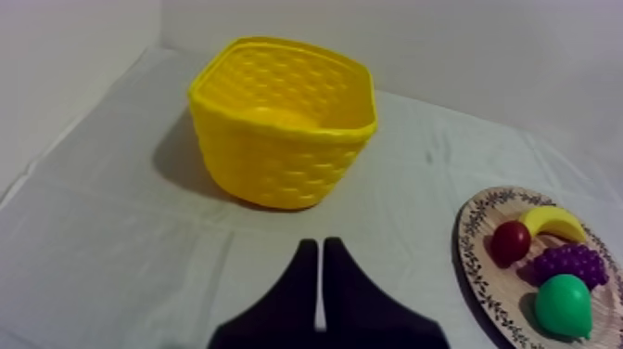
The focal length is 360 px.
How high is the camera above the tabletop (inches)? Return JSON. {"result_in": 11.0}
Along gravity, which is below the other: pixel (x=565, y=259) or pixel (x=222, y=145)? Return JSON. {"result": "pixel (x=565, y=259)"}
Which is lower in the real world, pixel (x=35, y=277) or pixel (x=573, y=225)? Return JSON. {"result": "pixel (x=35, y=277)"}
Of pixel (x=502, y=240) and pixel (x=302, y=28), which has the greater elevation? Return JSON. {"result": "pixel (x=302, y=28)"}
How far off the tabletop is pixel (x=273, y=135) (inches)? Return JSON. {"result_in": 4.1}
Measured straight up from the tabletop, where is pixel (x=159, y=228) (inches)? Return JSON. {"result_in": 0.0}
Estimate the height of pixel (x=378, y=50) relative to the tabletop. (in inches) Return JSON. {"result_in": 3.1}
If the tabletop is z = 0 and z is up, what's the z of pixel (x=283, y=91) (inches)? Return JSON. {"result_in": 1.4}
